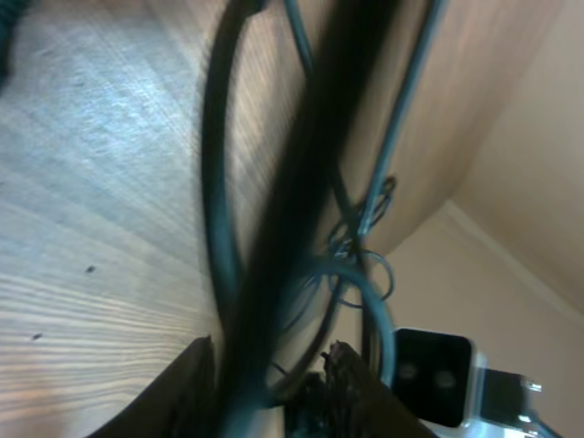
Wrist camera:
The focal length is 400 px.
How far back is the spot at x=86, y=212 relative to the spot at x=163, y=49, as seen by the camera (centimeters)?
3.4 centimeters
Distance from camera: which is greater, the spot at x=153, y=295 or the spot at x=162, y=378?
the spot at x=153, y=295
Is the spot at x=408, y=177 nearer to the point the photo was taken from than the spot at x=397, y=337? Reply YES or NO.
NO
Camera-to-spot at x=185, y=95 range (centimeters)?
17.3 centimeters
How much is the distance from the spot at x=163, y=49 to the spot at x=185, y=95 (centimeters)?
2.6 centimeters
Determine the distance from the spot at x=397, y=337 to the spot at x=162, y=378. Use centimeters.
15.5 centimeters
